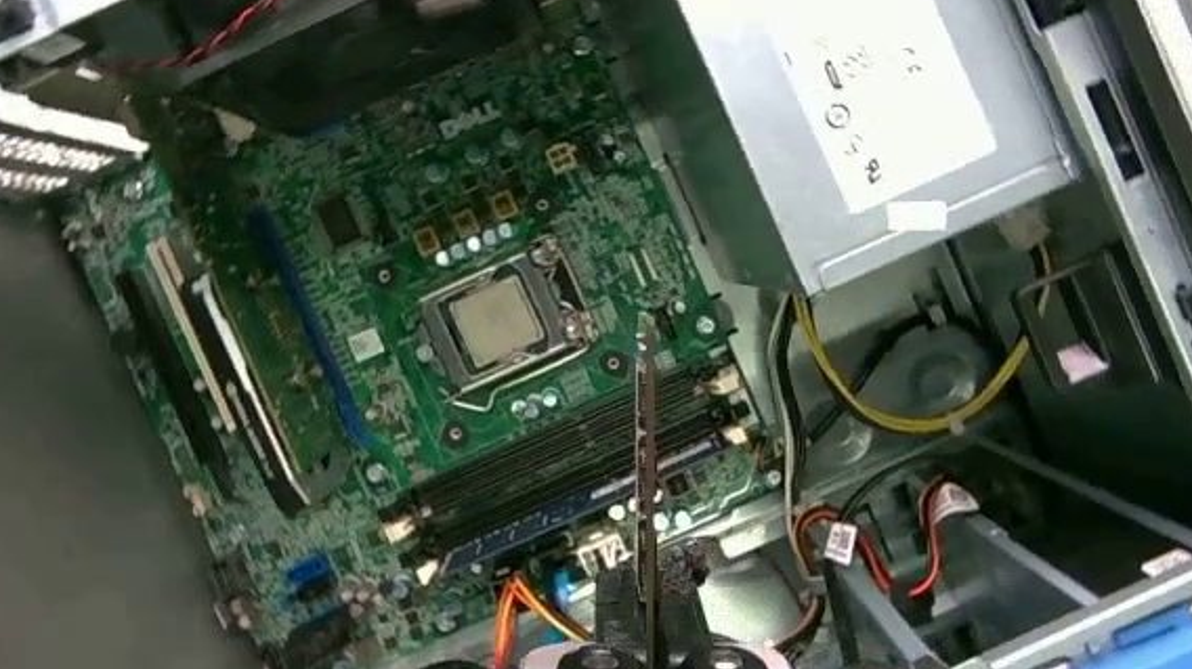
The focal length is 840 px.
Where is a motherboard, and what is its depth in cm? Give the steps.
Pixel: (378, 315)
Edges: (156, 431), (675, 220)
Size in the image = √((675 − 156)² + (431 − 220)²) = 560 px
True size ≈ 24.3 cm
Depth = focal length × true size / size in the image = 840 × 24.3 / 560 = 36.5 cm
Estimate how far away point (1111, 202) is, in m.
0.211
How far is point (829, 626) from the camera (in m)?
0.340
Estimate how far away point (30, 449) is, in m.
0.288
